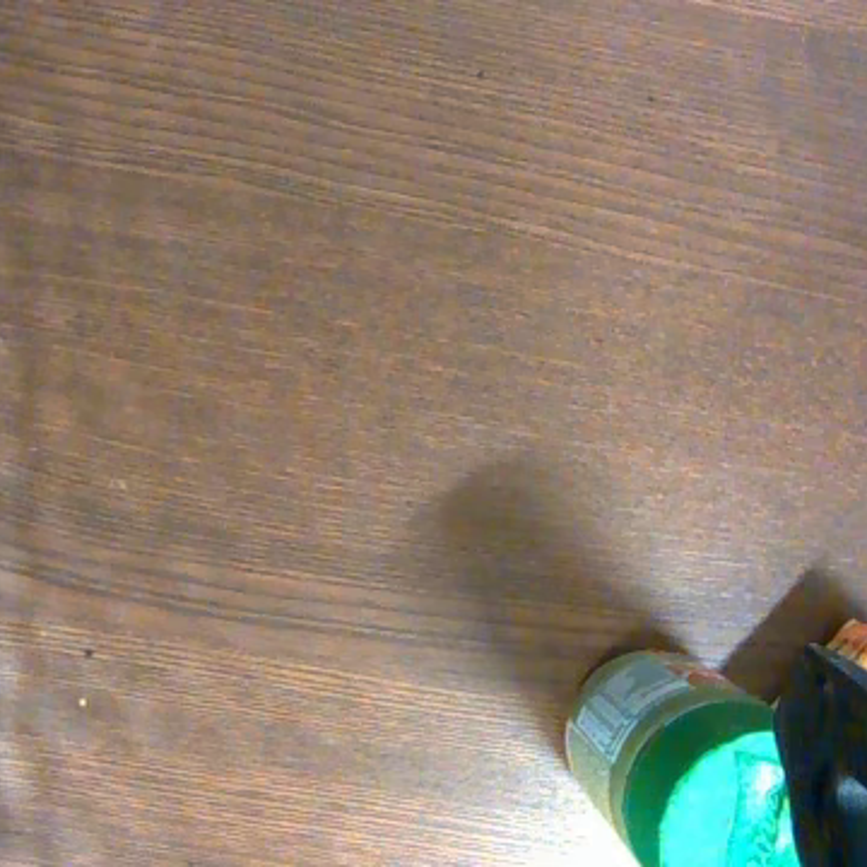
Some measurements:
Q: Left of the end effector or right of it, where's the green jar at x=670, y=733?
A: Hmm, right.
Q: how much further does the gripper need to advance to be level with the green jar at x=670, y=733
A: Around 103 mm forward.
